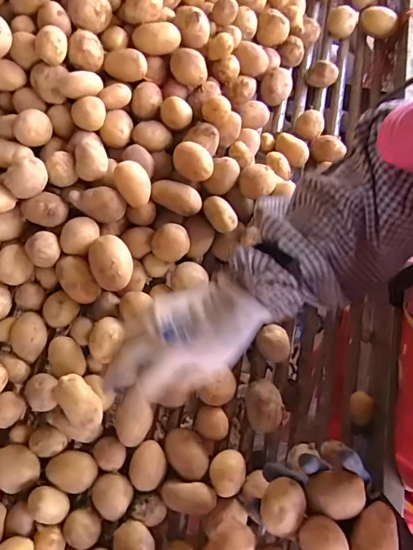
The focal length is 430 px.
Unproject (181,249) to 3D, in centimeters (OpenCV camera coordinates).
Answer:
(-3.2, -3.3, 56.0)

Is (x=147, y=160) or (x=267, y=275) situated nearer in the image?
(x=267, y=275)

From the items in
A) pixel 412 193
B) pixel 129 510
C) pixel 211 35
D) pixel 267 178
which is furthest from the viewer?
pixel 211 35

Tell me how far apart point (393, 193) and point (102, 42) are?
0.462 metres

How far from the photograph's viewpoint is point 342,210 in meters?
0.391

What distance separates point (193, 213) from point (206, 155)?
7.7 centimetres

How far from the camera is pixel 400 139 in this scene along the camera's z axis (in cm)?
34.0

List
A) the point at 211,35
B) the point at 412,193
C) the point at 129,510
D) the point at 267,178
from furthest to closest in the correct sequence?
the point at 211,35
the point at 267,178
the point at 129,510
the point at 412,193

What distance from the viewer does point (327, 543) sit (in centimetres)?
37.4

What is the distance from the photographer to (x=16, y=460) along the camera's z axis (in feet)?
1.597

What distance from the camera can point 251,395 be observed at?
538 millimetres

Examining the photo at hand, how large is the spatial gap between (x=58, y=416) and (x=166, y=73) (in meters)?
0.488

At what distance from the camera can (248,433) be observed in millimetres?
560

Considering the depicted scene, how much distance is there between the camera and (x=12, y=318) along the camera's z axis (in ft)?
1.795

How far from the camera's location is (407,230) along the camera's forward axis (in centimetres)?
38.3

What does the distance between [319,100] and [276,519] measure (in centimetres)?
62.3

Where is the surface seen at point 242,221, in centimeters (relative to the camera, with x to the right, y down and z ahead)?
(5.1, -7.5, 60.4)

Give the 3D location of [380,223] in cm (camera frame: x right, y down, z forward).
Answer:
(15.2, -4.5, 37.7)

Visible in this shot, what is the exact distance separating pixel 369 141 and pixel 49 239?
1.243 ft

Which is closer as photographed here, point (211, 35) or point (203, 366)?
point (203, 366)

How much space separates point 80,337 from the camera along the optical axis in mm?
549

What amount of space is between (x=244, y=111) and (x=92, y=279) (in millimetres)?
337

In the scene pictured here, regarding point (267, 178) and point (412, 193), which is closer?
point (412, 193)
